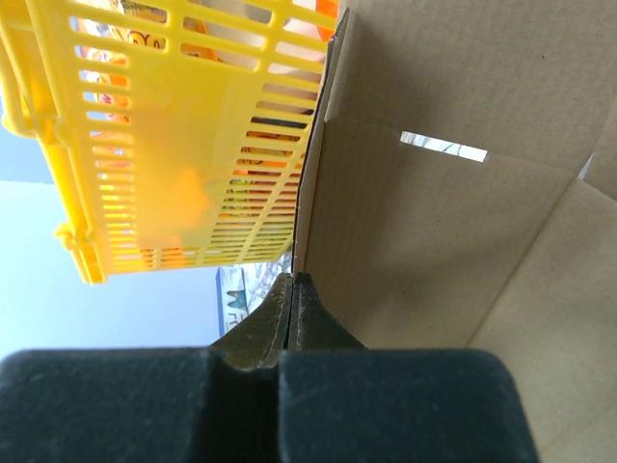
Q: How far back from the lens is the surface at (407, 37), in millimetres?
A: 129 mm, roughly.
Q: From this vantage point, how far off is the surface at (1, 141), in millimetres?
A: Close to 707 mm.
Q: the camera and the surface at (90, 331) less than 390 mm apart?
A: No
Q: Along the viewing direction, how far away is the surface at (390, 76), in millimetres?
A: Looks like 136 mm.
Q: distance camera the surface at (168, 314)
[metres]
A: 0.805 m from the camera.
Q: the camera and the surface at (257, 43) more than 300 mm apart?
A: No
